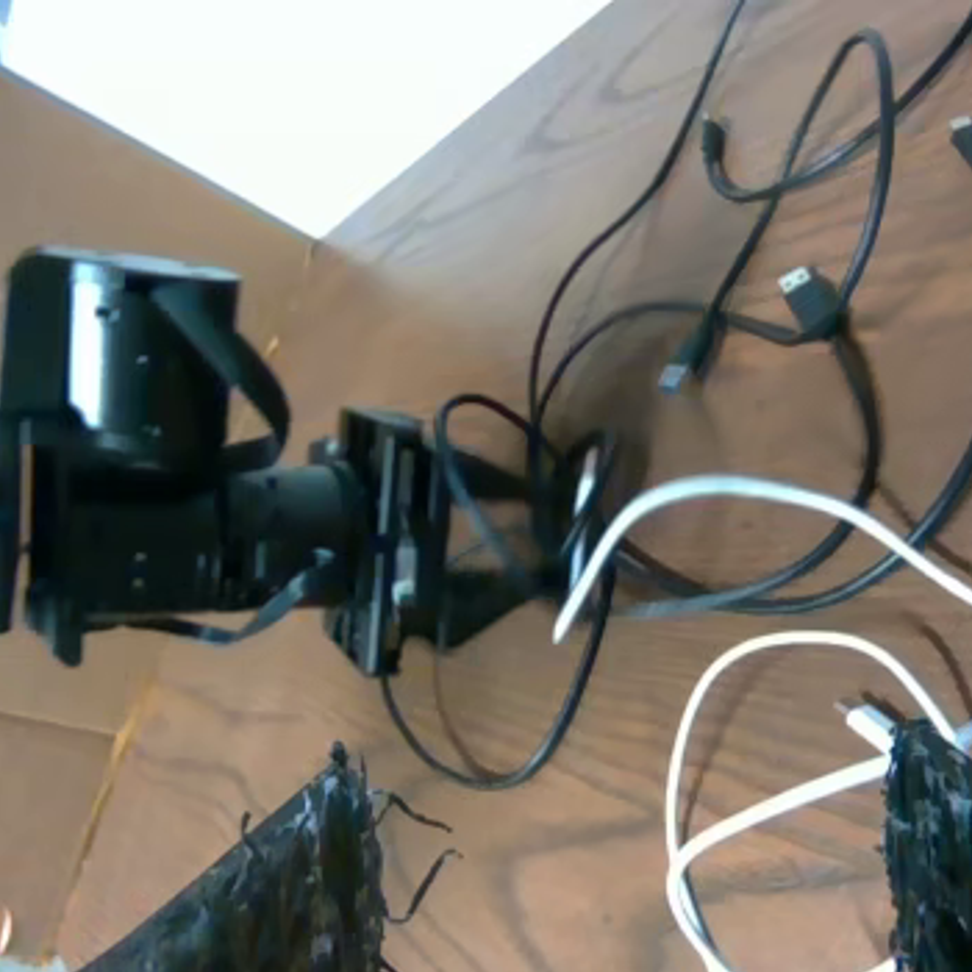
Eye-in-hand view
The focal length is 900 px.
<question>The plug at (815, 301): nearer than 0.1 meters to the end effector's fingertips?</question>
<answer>nope</answer>
